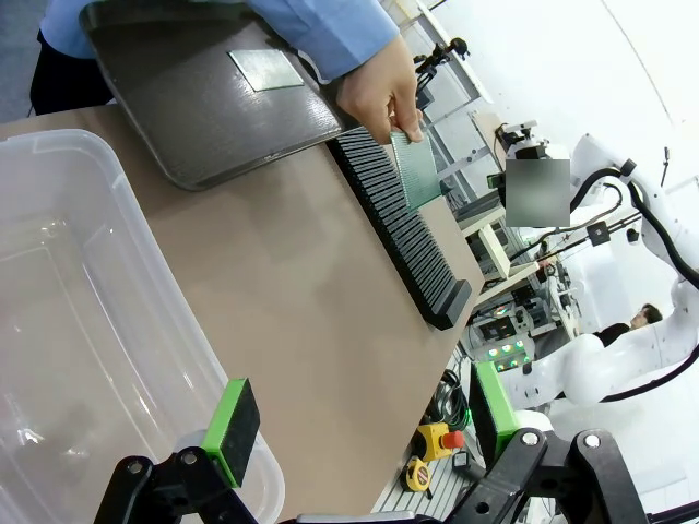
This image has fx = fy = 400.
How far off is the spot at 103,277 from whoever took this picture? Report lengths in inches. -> ~12.1 inches
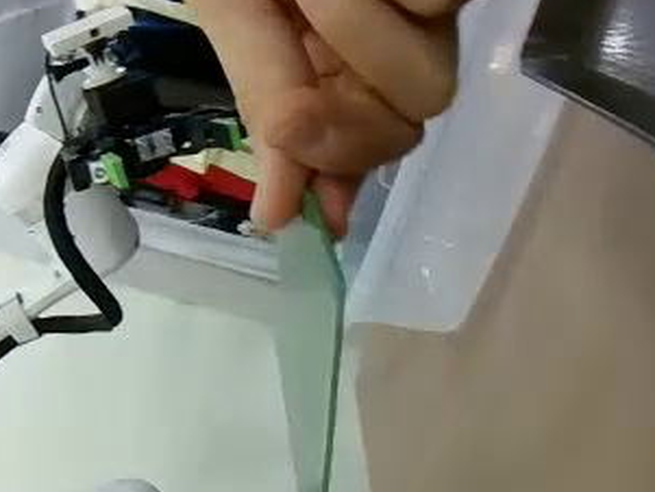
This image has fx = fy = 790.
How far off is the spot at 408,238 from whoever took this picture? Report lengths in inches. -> ~22.1 inches
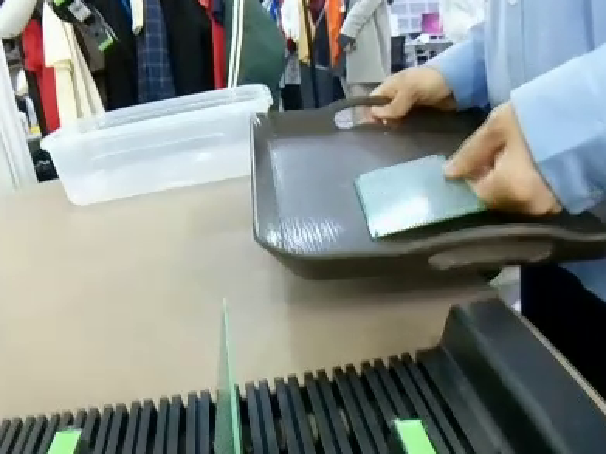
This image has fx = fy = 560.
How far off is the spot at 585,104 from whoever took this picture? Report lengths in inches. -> ~12.0 inches
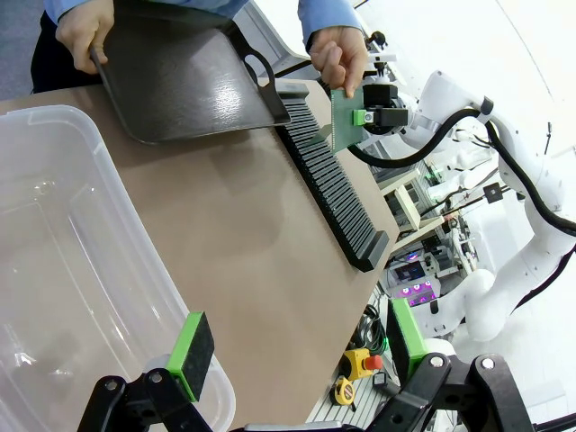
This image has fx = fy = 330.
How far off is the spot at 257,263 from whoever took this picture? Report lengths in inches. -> ~20.0 inches
